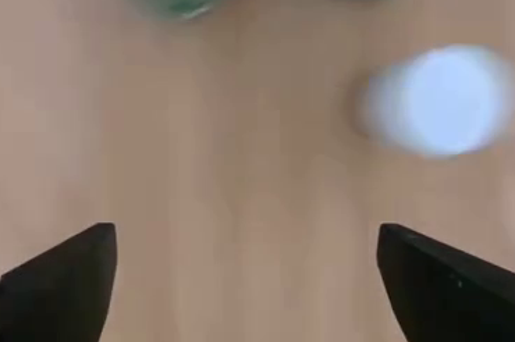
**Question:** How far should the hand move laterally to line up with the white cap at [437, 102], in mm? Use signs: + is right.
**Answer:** +57

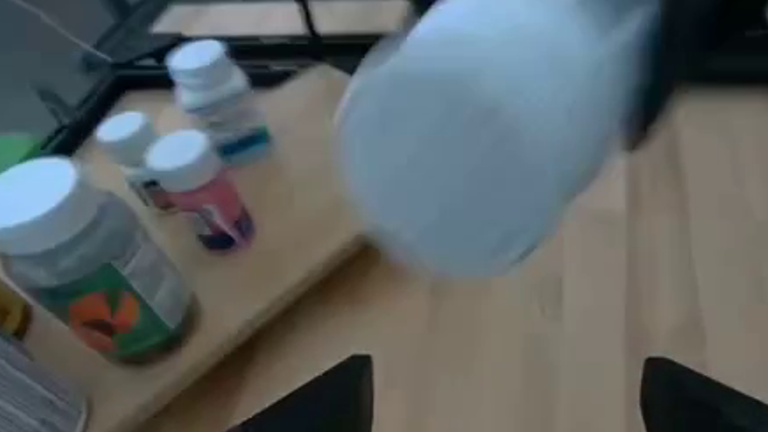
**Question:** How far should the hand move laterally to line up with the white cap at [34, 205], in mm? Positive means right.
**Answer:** -205

